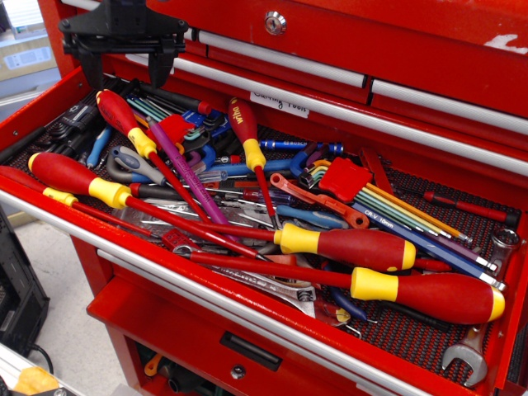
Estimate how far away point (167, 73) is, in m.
0.45
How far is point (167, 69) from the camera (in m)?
0.45
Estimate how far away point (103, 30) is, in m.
0.41
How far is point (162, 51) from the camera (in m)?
0.43
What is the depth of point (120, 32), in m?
0.40
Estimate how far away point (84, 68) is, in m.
0.43
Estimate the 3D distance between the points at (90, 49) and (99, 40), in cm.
1.3
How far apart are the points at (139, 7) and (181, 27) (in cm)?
4.8
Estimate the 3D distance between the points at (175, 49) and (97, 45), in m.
0.07
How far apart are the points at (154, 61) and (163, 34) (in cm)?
4.1
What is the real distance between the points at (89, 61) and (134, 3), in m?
0.07
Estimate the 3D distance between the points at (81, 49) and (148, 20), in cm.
6.0
